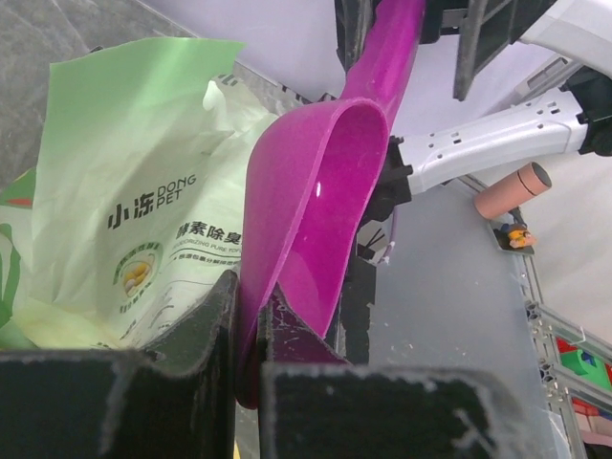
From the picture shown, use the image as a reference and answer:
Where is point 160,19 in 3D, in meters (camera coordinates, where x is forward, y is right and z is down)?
(0.636, -0.232, -0.334)

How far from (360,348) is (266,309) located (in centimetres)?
46.4

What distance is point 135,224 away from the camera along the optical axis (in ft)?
0.709

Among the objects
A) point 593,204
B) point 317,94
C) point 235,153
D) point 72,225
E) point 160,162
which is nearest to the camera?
point 72,225

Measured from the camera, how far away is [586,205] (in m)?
1.315

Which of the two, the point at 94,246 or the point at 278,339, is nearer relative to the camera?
the point at 278,339

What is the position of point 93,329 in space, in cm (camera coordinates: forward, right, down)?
(22.5, -12.1, 5.7)

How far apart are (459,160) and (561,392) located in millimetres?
511

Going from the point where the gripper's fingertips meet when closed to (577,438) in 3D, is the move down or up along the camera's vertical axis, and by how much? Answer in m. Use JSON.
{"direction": "down", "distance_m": 0.330}

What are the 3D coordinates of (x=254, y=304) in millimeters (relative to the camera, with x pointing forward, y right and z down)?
(108, -14, 20)

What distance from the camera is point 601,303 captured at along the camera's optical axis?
1.636 metres

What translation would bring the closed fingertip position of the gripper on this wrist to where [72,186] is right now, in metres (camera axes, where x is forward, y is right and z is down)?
(0.014, -0.077, -0.036)

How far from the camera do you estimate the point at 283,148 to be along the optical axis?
13.6 centimetres

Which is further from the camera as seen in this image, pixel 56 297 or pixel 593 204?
pixel 593 204

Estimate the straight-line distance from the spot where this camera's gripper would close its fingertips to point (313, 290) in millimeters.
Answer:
25

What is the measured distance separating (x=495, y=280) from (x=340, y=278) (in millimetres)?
745

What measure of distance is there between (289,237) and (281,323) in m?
0.026

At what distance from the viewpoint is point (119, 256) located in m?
0.215

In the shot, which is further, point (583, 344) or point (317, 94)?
point (583, 344)

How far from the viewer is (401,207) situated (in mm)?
755

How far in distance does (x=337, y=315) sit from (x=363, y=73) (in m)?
0.406

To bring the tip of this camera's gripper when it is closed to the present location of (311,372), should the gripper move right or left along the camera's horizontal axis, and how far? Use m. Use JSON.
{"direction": "right", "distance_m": 0.019}

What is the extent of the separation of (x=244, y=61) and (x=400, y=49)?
24.45 inches

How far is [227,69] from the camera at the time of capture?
215mm

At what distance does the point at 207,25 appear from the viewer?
701 mm

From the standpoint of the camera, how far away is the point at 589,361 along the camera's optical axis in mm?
855

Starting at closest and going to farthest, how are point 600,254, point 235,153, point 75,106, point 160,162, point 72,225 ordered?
point 75,106 < point 72,225 < point 160,162 < point 235,153 < point 600,254
